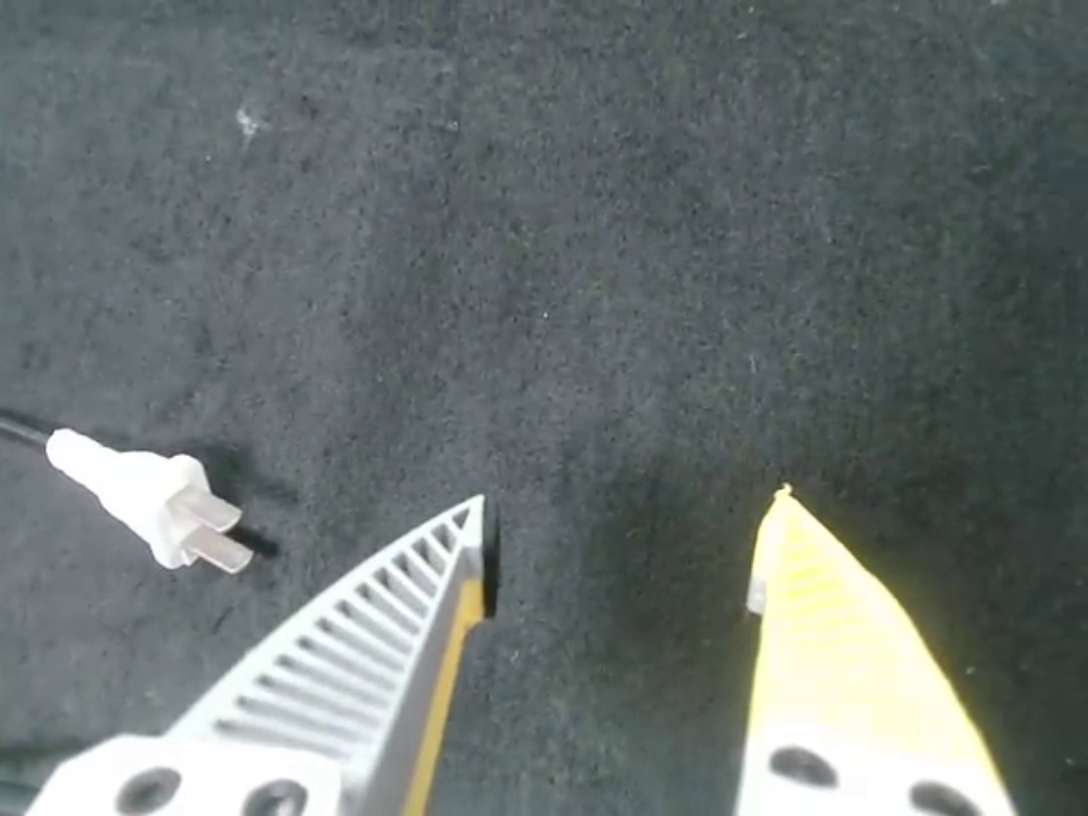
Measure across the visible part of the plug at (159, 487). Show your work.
Actual span: about 2.0 cm
Edge pixels: (126, 524), (189, 455)
Span in the image = sqrt((189 - 126)^2 + (524 - 455)^2) = 93 px
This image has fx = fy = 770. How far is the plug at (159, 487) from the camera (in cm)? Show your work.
Distance = focal length * actual span / span in the image = 770 * 2.0 / 93 = 16.6 cm
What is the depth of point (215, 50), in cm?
18.4
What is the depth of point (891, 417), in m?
0.160
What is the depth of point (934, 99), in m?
0.167
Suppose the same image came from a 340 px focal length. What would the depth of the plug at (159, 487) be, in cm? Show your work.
Distance = focal length * actual span / span in the image = 340 * 2.0 / 93 = 7.3 cm
